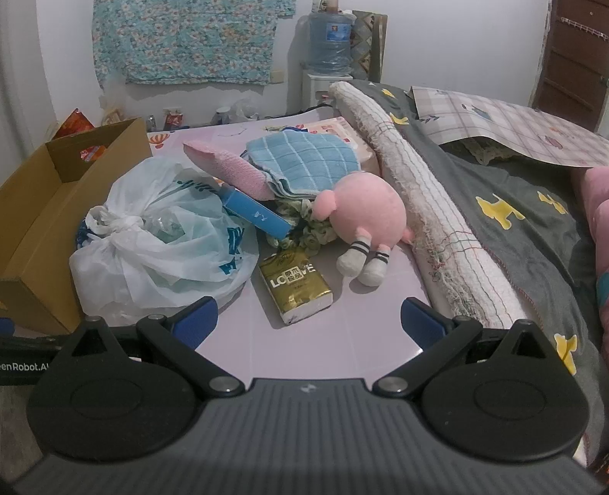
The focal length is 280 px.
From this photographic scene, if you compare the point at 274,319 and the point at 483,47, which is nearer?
the point at 274,319

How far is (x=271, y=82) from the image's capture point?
1.660m

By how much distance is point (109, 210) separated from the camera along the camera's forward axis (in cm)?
25.4

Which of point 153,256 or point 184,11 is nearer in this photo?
point 153,256

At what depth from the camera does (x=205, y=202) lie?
24.9cm

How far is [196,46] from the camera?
1.376 meters

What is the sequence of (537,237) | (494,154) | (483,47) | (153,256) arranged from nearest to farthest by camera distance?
(153,256)
(537,237)
(494,154)
(483,47)

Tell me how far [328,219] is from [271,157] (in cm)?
10.0

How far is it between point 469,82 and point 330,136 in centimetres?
233.9

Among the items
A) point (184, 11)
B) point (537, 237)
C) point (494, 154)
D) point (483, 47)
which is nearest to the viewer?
point (537, 237)

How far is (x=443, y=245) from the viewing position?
273mm

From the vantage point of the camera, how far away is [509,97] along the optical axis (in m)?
1.948

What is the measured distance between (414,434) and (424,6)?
2.311 meters

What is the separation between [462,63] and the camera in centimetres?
171.1

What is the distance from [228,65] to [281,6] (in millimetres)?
513

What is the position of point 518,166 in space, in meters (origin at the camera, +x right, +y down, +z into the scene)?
(0.410, -0.154, 0.430)

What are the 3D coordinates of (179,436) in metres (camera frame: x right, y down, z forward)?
(-0.023, 0.035, 0.041)

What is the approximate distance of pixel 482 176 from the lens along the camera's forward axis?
14.61 inches

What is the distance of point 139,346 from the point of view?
0.077 metres

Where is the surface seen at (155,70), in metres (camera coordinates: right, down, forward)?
(-0.944, -1.107, 1.404)

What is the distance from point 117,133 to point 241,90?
150.7 cm

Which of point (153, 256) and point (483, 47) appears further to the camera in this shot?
point (483, 47)

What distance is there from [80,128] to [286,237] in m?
1.761
